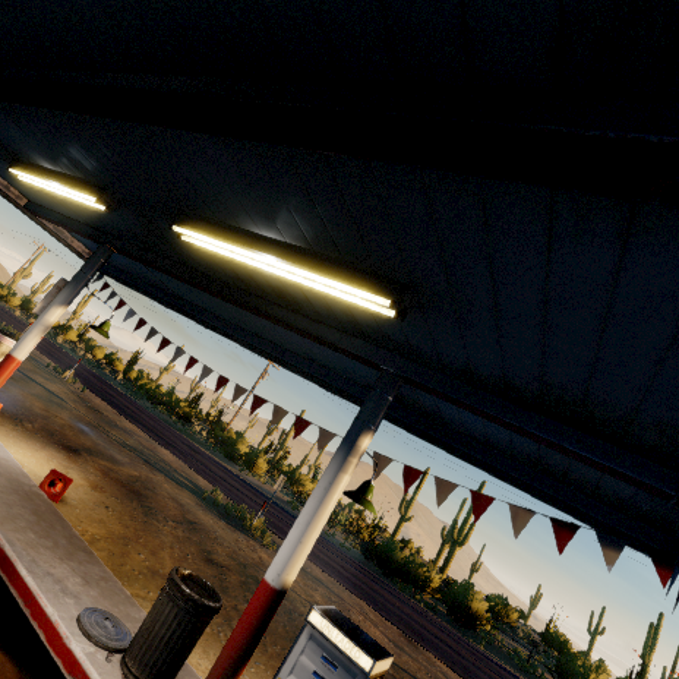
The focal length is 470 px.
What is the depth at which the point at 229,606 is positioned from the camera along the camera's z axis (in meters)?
8.24

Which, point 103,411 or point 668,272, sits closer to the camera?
point 668,272

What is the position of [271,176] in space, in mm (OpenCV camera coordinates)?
(-518, -1228, 3387)

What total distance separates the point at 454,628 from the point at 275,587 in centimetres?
2060

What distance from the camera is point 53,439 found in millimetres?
10818

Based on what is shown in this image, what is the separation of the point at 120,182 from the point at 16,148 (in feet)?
9.33

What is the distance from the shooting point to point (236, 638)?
468cm

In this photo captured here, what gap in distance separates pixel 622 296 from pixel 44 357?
2734cm

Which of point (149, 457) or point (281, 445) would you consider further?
point (281, 445)

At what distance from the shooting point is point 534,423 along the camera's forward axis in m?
4.70

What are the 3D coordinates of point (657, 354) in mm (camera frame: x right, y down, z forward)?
(1847, 73, 2874)

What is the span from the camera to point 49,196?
28.3ft

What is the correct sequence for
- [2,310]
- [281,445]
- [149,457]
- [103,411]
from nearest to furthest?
[149,457] < [103,411] < [2,310] < [281,445]

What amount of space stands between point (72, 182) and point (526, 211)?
21.3ft

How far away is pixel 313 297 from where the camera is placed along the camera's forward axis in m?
5.34

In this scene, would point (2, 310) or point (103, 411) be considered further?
point (2, 310)

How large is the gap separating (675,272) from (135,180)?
5.06 metres

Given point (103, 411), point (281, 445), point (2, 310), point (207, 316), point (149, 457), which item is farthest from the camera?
point (281, 445)

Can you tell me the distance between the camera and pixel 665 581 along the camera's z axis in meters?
5.70

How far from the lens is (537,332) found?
3.38 m

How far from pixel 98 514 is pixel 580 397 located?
320 inches

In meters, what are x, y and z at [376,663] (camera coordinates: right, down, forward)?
(0.28, 2.62, 4.05)

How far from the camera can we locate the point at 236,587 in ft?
30.2
